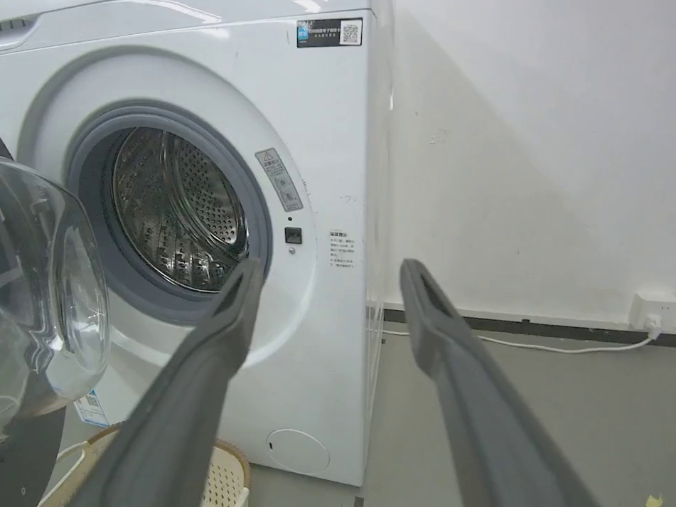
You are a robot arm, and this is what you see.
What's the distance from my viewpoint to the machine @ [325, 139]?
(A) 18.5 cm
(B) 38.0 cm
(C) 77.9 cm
(B) 38.0 cm
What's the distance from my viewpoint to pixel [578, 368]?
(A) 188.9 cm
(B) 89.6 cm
(B) 89.6 cm
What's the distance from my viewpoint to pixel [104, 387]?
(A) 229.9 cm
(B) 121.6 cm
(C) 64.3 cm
(C) 64.3 cm
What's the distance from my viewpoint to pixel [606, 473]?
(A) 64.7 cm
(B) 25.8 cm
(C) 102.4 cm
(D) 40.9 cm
(A) 64.7 cm
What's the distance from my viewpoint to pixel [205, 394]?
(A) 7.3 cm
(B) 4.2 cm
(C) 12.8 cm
(A) 7.3 cm
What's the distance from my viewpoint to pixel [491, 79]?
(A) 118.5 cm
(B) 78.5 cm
(B) 78.5 cm
